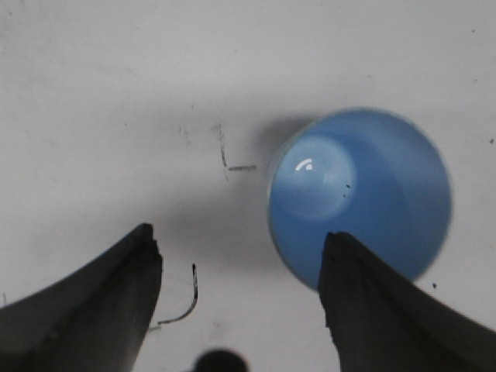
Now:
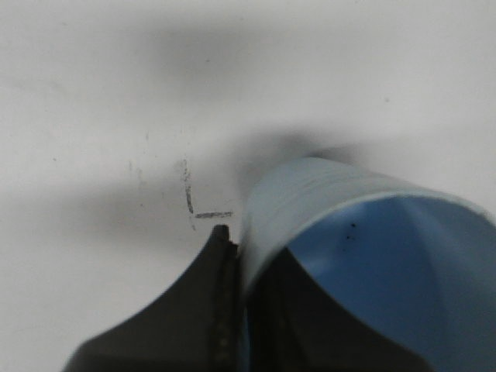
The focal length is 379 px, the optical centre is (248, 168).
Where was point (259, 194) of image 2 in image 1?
[276, 148]
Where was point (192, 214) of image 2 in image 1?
[226, 167]
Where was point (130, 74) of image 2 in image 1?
[181, 60]
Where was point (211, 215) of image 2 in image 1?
[241, 168]
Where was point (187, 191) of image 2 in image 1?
[222, 149]
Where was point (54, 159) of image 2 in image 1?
[125, 124]
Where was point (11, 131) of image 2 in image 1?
[96, 104]
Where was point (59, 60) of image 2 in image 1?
[131, 52]
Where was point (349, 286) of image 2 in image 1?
[352, 222]
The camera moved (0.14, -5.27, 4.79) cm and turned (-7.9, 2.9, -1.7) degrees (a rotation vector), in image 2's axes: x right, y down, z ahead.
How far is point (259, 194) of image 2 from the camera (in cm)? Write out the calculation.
Match in image 1: (276, 148)
Lens distortion: small
Corrected for the turn = (276, 148) rotated by (7.9, -2.9, 1.7) degrees = (258, 96)
Parallax in y = 96 − 194 = -98 px
Pixels from centre = 96 − 168 = -72 px
Depth = (focal length × move down − pixels from centre × move ahead) / parallax = (379 × (-5.27) − (-72) × 4.79) / (-98) = (-1997.33 − (-344.88)) / (-98) = -1652.45 / (-98) = 16.9 cm
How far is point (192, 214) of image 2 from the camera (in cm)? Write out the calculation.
Match in image 1: (226, 167)
Lens distortion: small
Corrected for the turn = (226, 167) rotated by (7.9, -2.9, 1.7) degrees = (207, 113)
Parallax in y = 113 − 214 = -101 px
Pixels from centre = 113 − 168 = -55 px
Depth = (focal length × move down − pixels from centre × move ahead) / parallax = (379 × (-5.27) − (-55) × 4.79) / (-101) = (-1997.33 − (-263.45)) / (-101) = -1733.88 / (-101) = 17.2 cm
